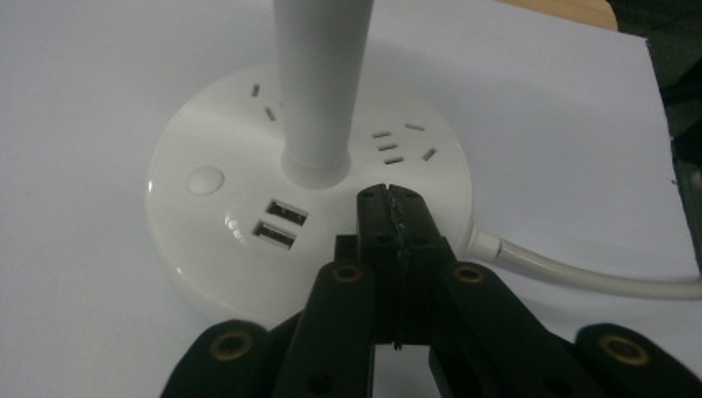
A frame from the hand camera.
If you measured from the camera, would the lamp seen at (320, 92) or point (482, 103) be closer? The lamp seen at (320, 92) sits closer.
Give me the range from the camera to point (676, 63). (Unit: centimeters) The camera is 127.3 cm from point (676, 63).
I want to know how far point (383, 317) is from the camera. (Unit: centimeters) About 8.0 cm from the camera.
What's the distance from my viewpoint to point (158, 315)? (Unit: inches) Around 4.9 in.
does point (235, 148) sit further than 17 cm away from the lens No.
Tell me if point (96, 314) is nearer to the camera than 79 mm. No.
